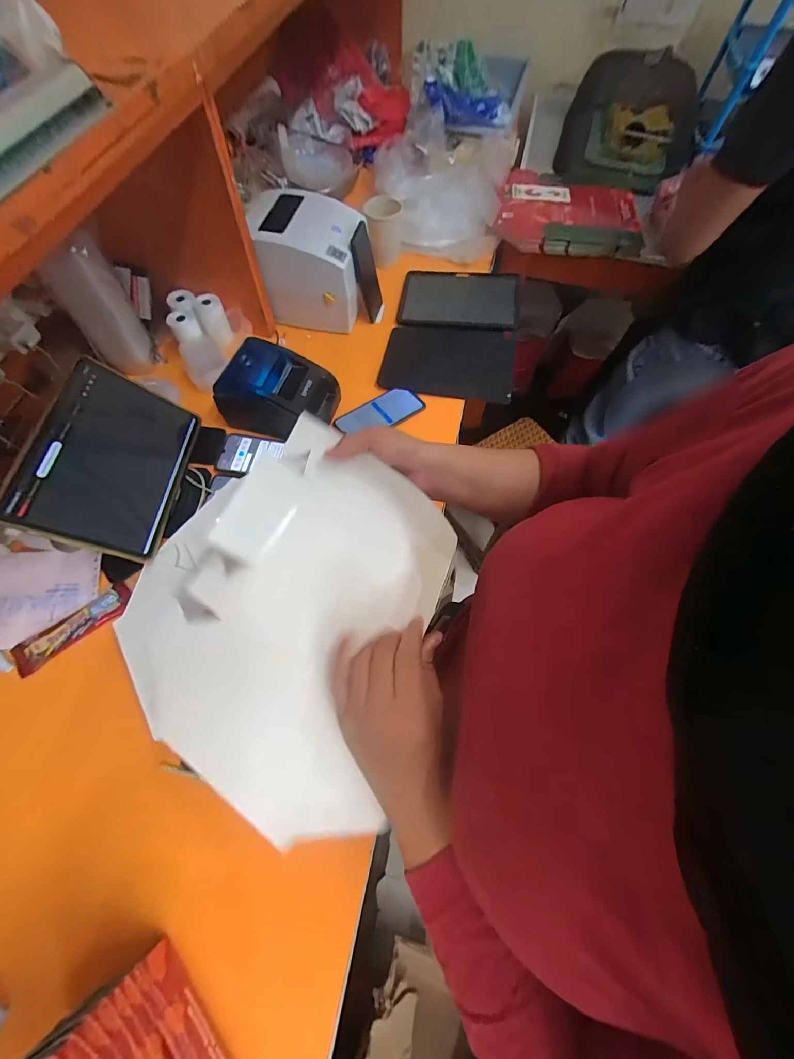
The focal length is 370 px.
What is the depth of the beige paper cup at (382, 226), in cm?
86.9
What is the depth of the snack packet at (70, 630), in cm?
53.0
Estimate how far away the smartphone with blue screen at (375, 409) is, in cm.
69.4
